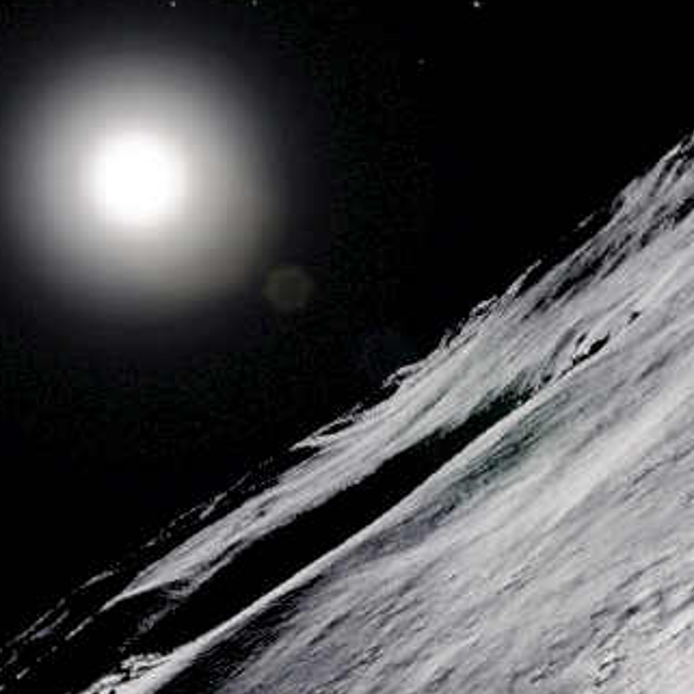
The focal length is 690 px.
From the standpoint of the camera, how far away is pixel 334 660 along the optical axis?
4265 centimetres

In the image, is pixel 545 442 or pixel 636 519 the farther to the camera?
pixel 545 442

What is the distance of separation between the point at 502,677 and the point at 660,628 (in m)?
7.22

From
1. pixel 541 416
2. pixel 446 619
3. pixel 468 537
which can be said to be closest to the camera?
pixel 446 619

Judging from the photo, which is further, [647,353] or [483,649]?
[647,353]

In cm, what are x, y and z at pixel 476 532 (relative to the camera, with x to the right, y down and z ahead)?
(895, 1282, 4866)

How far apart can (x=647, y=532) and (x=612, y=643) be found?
243 inches

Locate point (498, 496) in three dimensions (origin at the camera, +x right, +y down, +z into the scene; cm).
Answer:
(1226, 1208, 5706)

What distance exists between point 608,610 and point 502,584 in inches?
402

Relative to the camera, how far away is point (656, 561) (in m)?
24.2

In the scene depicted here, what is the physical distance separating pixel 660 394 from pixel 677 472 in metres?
23.2

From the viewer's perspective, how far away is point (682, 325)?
68.4 metres

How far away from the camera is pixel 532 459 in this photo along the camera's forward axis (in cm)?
6077

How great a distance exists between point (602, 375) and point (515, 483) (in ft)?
67.7

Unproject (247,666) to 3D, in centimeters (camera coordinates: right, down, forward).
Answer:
(-760, 2434, 5364)

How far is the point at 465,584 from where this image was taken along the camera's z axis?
38.1m

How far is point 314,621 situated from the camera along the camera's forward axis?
5361 cm

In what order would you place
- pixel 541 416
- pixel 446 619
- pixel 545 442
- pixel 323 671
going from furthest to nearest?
pixel 541 416, pixel 545 442, pixel 323 671, pixel 446 619

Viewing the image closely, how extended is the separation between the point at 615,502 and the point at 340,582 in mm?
34716

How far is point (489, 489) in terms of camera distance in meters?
60.9

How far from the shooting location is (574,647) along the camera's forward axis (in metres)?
23.5

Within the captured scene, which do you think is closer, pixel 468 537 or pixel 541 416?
pixel 468 537

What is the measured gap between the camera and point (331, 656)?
1717 inches
